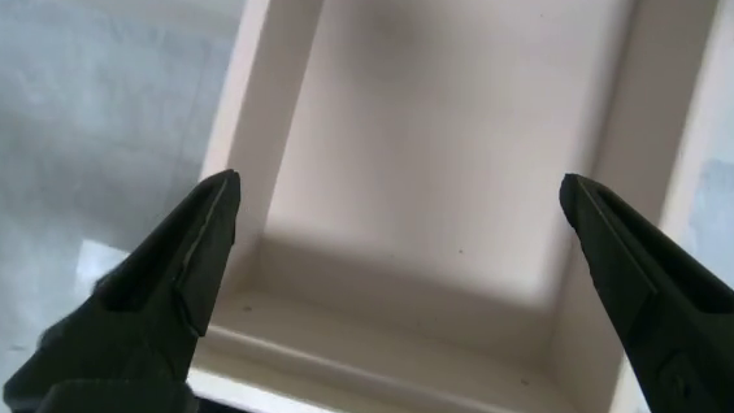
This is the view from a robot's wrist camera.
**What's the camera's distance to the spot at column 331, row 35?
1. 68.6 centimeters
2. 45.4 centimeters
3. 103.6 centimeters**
2.

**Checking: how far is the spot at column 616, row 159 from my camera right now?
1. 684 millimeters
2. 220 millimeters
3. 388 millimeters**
3.

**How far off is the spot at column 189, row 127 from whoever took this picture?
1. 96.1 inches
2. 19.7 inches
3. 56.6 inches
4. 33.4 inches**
4.

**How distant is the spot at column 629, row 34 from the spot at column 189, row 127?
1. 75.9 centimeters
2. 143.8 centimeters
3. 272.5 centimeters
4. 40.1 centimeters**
1.

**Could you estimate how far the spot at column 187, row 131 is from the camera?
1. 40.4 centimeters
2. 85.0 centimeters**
2.

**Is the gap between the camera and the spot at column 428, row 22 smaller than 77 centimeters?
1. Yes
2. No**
1.

